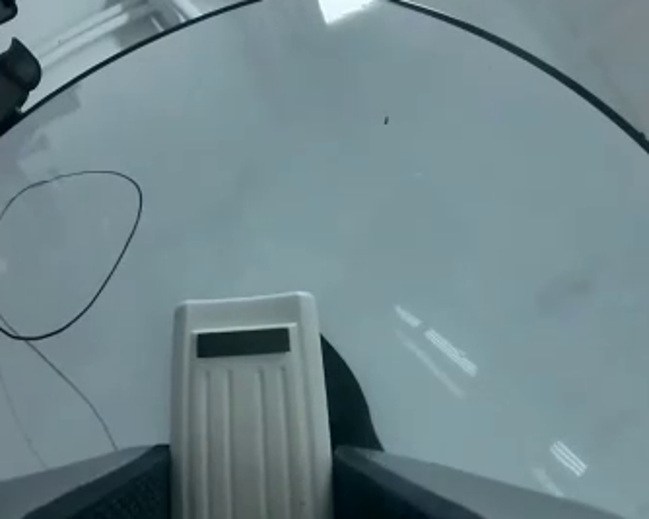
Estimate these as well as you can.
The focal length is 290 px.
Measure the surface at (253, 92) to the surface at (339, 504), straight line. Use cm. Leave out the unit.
27.7
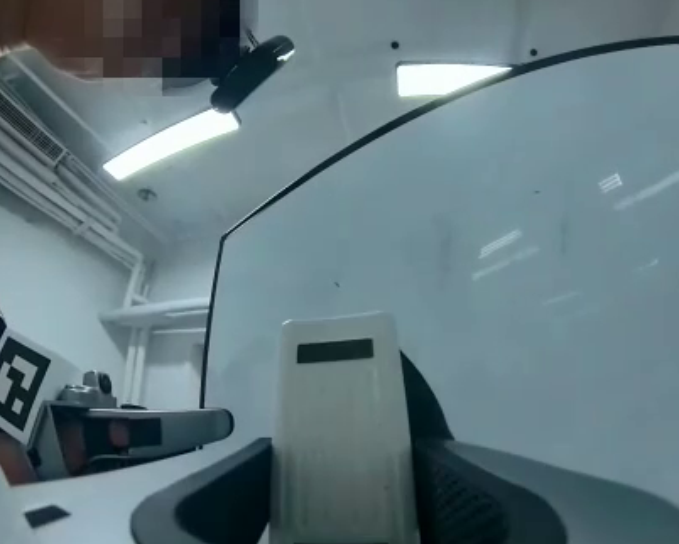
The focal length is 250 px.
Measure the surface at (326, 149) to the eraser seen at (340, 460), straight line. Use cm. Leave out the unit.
222.9
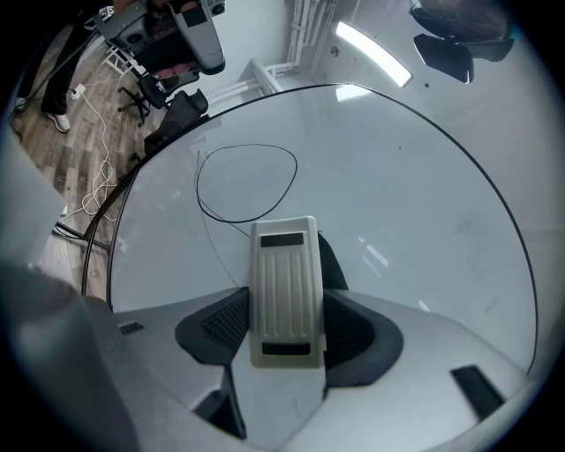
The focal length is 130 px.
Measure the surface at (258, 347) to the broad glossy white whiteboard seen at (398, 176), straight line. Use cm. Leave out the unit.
22.9
